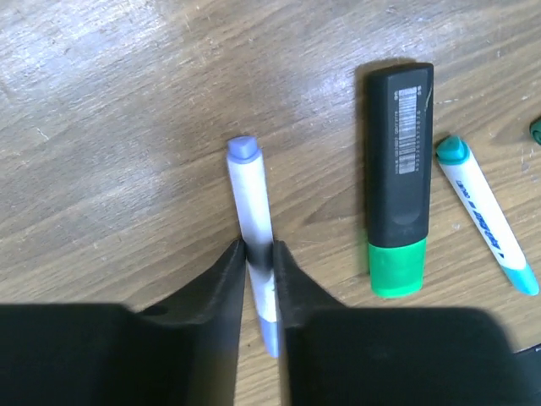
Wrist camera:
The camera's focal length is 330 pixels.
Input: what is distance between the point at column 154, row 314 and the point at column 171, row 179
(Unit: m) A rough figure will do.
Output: ~0.07 m
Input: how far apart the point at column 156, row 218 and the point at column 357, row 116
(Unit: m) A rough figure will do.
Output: ~0.09 m
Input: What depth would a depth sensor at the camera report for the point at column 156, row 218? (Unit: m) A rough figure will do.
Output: ~0.14 m
